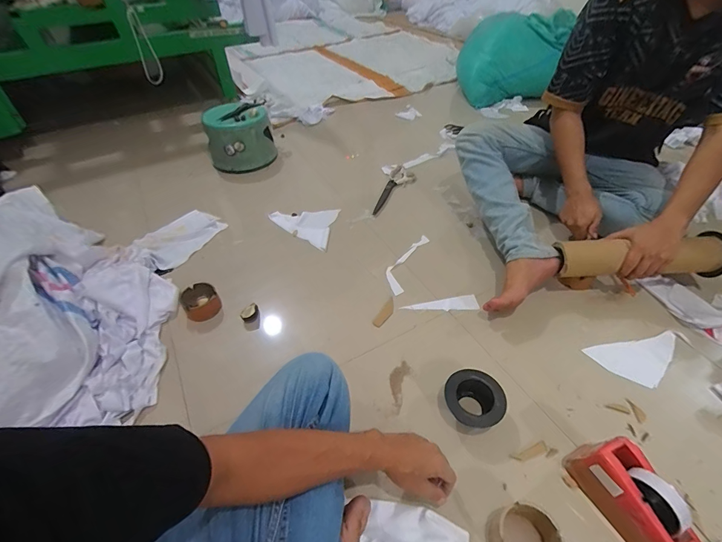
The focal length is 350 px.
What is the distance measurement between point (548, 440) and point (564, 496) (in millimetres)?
88

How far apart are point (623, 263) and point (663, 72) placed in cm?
49.8

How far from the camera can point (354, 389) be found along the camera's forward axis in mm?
711

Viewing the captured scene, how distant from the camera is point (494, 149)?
39.09 inches

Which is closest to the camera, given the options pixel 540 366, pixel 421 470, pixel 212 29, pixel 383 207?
pixel 421 470

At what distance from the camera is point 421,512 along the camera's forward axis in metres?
0.557

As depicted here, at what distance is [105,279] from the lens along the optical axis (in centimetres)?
84.0

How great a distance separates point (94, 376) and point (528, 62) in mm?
2153

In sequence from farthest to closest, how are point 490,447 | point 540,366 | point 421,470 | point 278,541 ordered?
point 540,366 → point 490,447 → point 421,470 → point 278,541

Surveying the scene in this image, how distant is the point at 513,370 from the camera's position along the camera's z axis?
0.734 m

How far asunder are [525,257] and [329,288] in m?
0.494

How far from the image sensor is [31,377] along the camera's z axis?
2.128ft

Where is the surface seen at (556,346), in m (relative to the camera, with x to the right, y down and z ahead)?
(0.432, 0.168, 0.775)

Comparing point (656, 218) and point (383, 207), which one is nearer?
point (656, 218)

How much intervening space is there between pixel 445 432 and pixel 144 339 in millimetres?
683

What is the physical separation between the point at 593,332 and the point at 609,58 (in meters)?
0.683

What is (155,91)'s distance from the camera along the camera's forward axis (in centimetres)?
177.8

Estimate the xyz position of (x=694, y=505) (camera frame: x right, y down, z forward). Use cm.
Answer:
(53.3, 37.5, 56.1)

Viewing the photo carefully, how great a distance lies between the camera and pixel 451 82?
6.720 ft

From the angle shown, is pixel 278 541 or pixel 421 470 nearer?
pixel 278 541

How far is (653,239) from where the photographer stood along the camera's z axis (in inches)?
31.15

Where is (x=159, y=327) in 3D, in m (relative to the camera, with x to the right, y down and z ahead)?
(-0.480, 0.135, 0.837)
